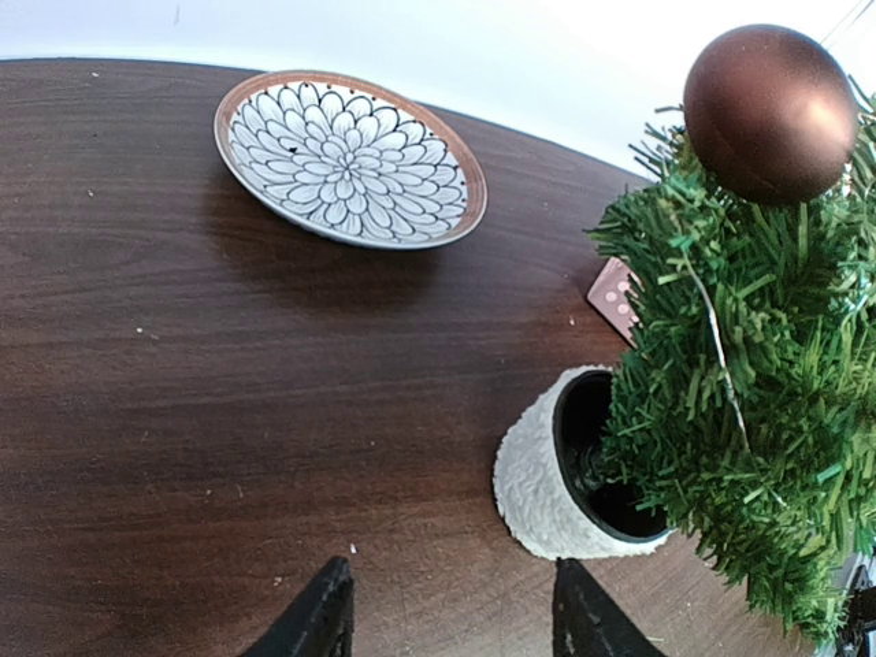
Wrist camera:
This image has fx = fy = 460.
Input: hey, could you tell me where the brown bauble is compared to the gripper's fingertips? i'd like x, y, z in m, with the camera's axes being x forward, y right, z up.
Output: [-0.018, 0.068, 0.103]
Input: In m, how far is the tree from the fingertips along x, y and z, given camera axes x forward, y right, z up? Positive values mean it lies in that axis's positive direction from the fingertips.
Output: [0.004, 0.079, 0.046]
